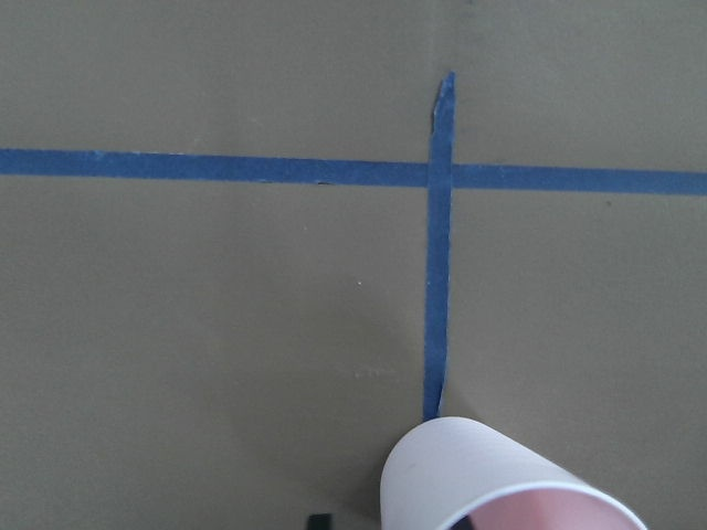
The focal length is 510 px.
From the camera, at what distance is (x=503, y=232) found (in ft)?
0.71

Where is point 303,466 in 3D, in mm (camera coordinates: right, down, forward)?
(-21, 82, 212)

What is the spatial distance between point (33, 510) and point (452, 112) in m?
0.23

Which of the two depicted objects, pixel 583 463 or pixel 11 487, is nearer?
pixel 11 487

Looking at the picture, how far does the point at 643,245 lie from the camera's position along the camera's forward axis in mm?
222

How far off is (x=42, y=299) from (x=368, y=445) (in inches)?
5.58

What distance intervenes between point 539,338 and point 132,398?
6.67 inches

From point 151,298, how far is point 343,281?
7.6cm

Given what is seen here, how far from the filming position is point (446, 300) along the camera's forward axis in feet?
0.70

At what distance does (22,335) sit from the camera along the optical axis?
0.651 feet

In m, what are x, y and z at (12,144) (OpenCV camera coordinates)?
(-0.130, -0.047, 0.195)

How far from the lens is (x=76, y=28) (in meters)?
0.20

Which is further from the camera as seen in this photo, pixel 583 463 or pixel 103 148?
pixel 583 463

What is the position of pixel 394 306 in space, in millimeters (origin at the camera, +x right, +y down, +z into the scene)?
(17, 16, 213)

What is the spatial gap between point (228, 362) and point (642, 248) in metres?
0.18

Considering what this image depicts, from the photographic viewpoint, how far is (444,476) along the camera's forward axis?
157 mm

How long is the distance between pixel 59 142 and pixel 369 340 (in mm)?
144

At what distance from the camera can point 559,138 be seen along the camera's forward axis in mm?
217

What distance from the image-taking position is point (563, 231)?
0.22 meters

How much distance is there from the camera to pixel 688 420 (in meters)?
0.23
